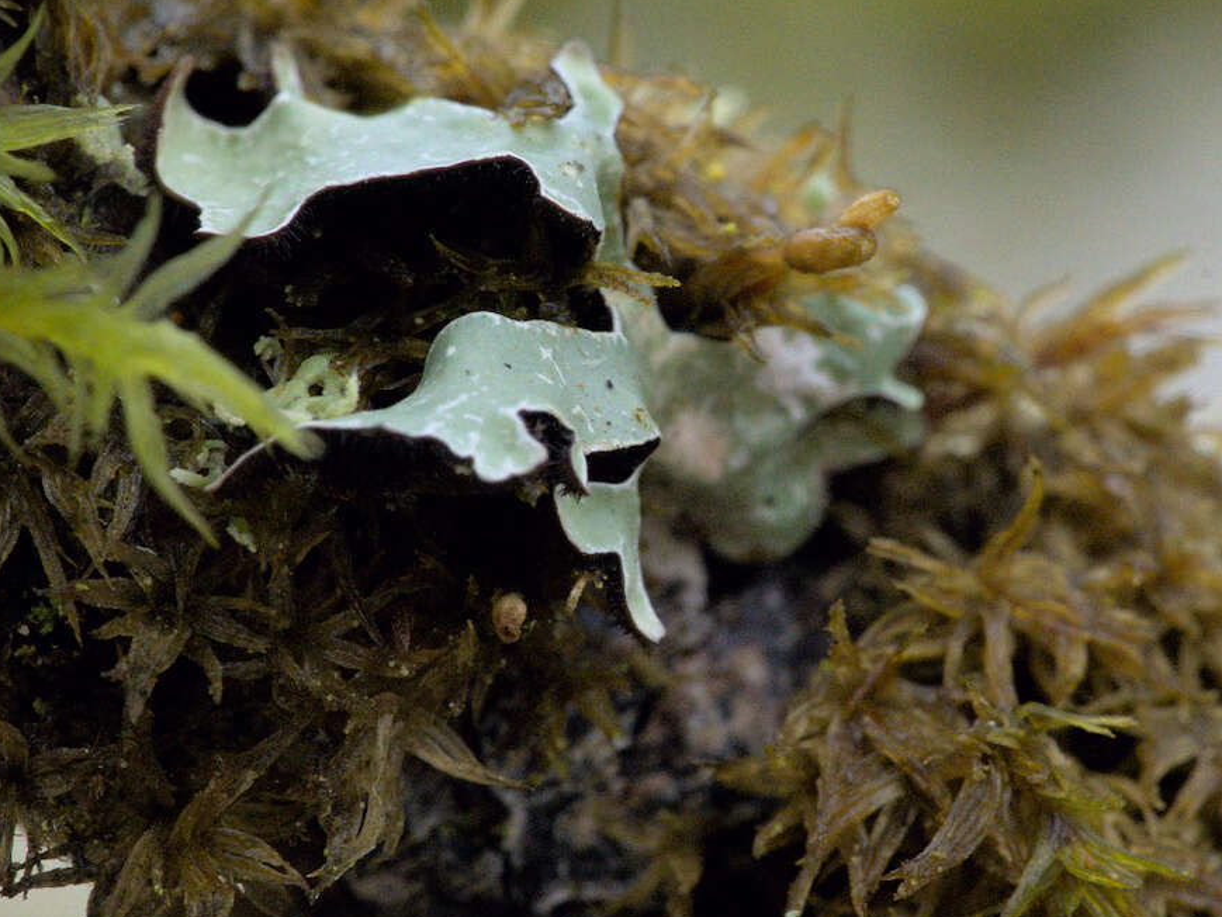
real length of the white-green lichen patch near [570, 374]? Measure in centimetres. Digits only.
1.7
What size is the small lichen fragment near [394, 149] along its longest edge? Measure in centimetres. Digits only.
1.0
Tell me the distance from the viewpoint to the white-green lichen patch near [570, 374]. Measure in centimetres. Digits only.
4.5
